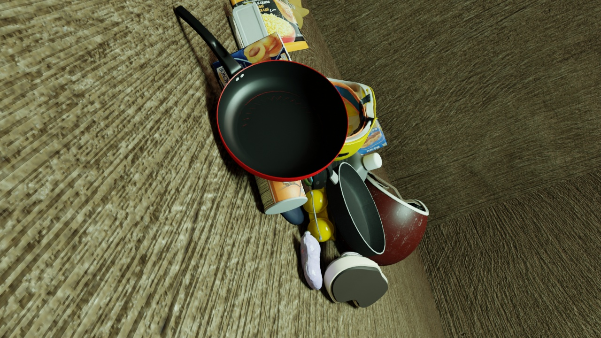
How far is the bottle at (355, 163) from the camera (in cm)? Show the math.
Endpoints: (314, 188), (381, 158)
Actual size ~ 17.9 cm
Apparent size = sqrt((381 - 314)**2 + (188 - 158)**2) = 73 px
Focal length ~ 430 px
Depth = focal length * actual size / apparent size = 430 * 17.9 / 73 = 105.4 cm
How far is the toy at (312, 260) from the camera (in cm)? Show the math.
Endpoints: (309, 231), (312, 289)
Actual size ~ 10.7 cm
Apparent size = sqrt((312 - 309)**2 + (289 - 231)**2) = 58 px
Depth = focal length * actual size / apparent size = 430 * 10.7 / 58 = 79.3 cm
